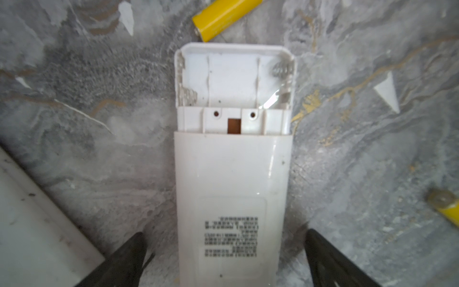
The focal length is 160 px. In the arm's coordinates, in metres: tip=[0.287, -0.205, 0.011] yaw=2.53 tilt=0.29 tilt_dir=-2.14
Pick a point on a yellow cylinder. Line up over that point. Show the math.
Yellow cylinder: pixel (223, 12)
Going straight down, the gripper lands at: (223, 241)
Gap right in the image ≈ 0.000 m
Gap up in the image ≈ 0.108 m
Image right, in the arm's axes = (cos(yaw), sin(yaw)) = (cos(2.53), sin(2.53)) = (-0.819, 0.574)
Image up, in the arm's axes = (-sin(yaw), cos(yaw)) = (-0.574, -0.819)
Move = gap right × image right + gap up × image up = 0.000 × (-0.819, 0.574) + 0.108 × (-0.574, -0.819) = (-0.062, -0.088) m
Target = tip + move = (0.287, -0.205) + (-0.062, -0.088) = (0.225, -0.293) m
Distance to move = √((-0.062)² + (-0.088)²) = 0.108 m
Lined up before the move (within 0.02 m)? 0.108 ≥ 0.02, so no
